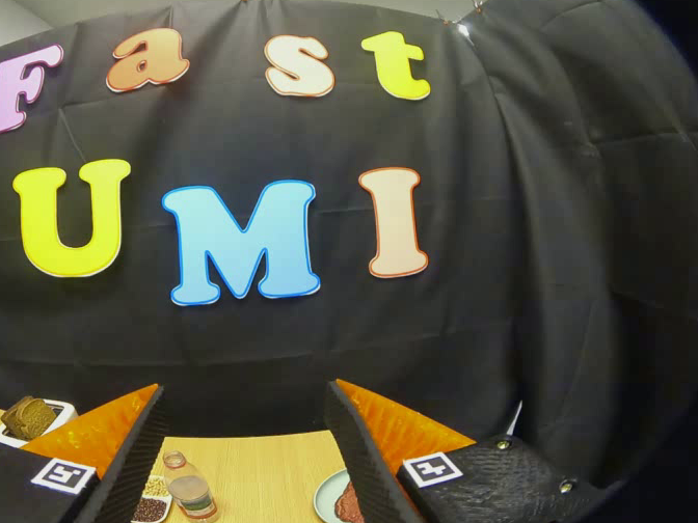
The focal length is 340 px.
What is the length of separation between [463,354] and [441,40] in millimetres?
1073

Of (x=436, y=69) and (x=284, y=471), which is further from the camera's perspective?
(x=436, y=69)

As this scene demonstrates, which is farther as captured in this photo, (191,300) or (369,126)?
(369,126)

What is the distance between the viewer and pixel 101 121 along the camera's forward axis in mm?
575

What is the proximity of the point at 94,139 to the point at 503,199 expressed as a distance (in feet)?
3.527

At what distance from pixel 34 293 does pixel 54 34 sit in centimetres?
88.5

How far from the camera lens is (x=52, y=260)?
54.0cm

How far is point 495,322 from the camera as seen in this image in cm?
84.8

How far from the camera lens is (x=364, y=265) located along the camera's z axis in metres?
0.786

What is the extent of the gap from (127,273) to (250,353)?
0.357 metres

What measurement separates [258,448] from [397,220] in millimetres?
668

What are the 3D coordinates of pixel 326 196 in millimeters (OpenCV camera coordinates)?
(-48, -169, 760)

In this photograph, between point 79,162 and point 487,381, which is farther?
point 487,381

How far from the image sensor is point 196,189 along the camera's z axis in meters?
0.666

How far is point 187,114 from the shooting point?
2.137ft

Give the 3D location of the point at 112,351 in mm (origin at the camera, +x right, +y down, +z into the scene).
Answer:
(-536, 256, 612)

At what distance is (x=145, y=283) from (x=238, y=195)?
0.314 meters

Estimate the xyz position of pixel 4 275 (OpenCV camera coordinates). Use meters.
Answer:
(-0.816, 0.054, 0.480)

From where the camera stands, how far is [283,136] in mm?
726

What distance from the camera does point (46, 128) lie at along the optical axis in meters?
0.513

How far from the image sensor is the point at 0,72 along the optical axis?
1.193 ft
